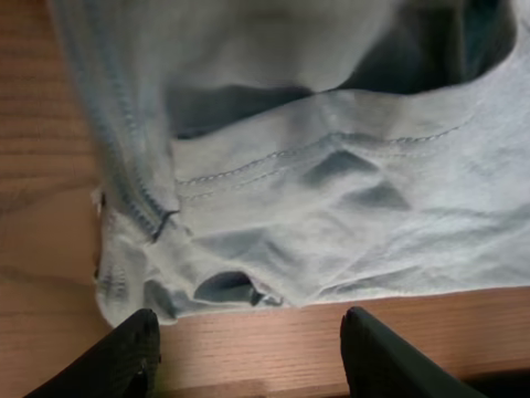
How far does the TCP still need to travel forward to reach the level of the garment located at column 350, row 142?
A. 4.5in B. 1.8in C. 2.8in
C.
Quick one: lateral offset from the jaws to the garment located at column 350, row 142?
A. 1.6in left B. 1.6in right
B.
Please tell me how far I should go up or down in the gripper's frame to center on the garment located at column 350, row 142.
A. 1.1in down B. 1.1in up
B.
